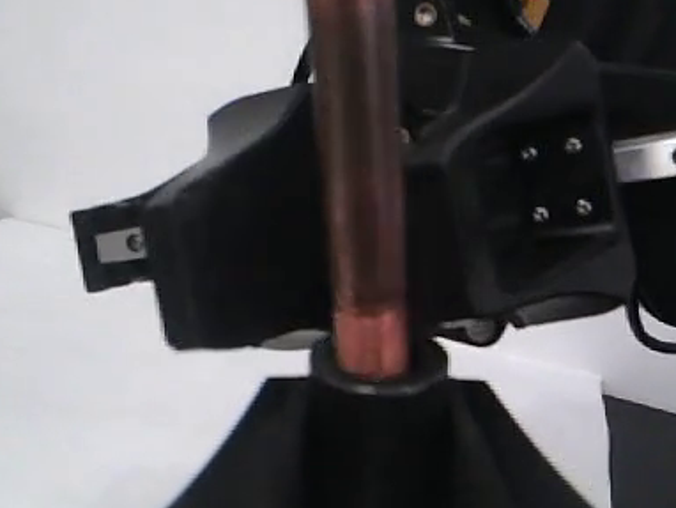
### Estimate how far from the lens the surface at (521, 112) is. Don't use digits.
Six inches.

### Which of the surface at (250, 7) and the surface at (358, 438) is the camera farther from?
The surface at (250, 7).

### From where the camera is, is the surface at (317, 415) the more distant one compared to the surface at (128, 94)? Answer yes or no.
No.

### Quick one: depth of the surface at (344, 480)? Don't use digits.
Four inches.

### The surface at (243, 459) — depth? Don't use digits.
Four inches.

